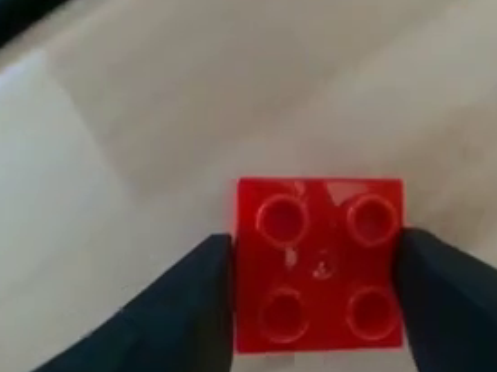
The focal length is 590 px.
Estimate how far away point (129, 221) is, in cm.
12.3
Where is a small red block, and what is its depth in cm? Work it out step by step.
Pixel: (318, 262)
Edges: (318, 179), (318, 351)
Apparent span = 351 − 179 = 172 px
Physical span ≈ 3.0 cm
Distance = focal length × physical span / apparent span = 590 × 3.0 / 172 = 10.3 cm
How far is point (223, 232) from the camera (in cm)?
12.1
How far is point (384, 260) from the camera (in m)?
0.10
